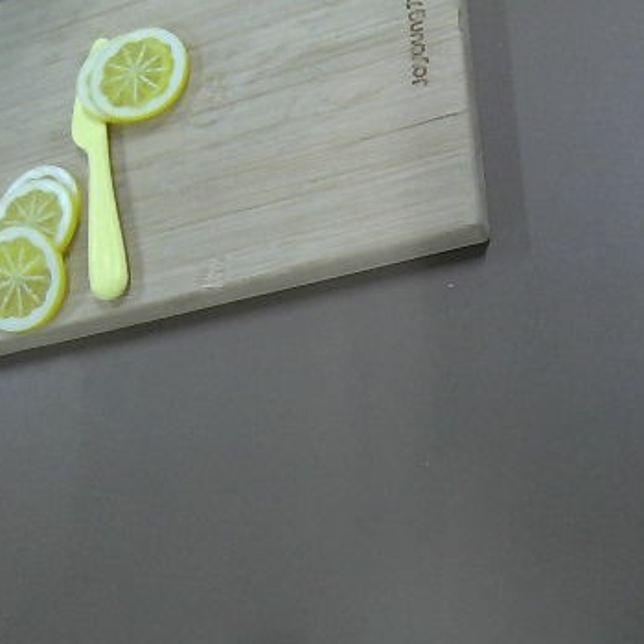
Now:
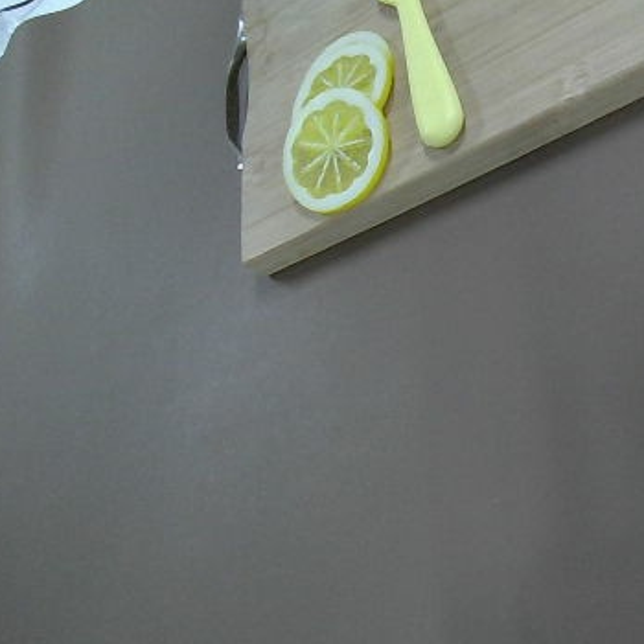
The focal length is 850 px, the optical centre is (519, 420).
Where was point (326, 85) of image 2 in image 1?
[19, 213]
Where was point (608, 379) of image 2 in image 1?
[210, 521]
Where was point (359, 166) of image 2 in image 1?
[38, 299]
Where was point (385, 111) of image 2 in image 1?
[65, 254]
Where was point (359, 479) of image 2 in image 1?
[15, 566]
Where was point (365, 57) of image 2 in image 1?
[55, 197]
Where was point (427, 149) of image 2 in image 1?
[96, 299]
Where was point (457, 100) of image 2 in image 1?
[124, 262]
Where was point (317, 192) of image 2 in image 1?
[1, 312]
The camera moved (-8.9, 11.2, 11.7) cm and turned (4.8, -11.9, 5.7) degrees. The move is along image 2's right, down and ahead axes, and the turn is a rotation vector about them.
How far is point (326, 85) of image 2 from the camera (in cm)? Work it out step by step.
Same point in image 1: (19, 213)
Lens distortion: small
Corrected for the turn = (19, 213) rotated by (-4.8, 11.9, -5.7) degrees = (226, 339)
Disparity in y = 339 - 85 = 254 px
Pixels from centre = 339 - 420 = -81 px
Depth = (focal length * move down - pixels from centre * move ahead) / disparity = (850 * 11.2 - (-81) * 11.7) / 254 = (9520 - (-947.7)) / 254 = 10467.7 / 254 = 41.2 cm
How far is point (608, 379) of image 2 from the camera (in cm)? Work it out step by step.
Same point in image 1: (210, 521)
Lens distortion: small
Corrected for the turn = (210, 521) rotated by (-4.8, 11.9, -5.7) degrees = (410, 608)
Disparity in y = 608 - 379 = 229 px
Pixels from centre = 608 - 420 = 188 px
Depth = (focal length * move down - pixels from centre * move ahead) / disparity = (850 * 11.2 - 188 * 11.7) / 229 = (9520 - 2199.6) / 229 = 7320.4 / 229 = 32.0 cm
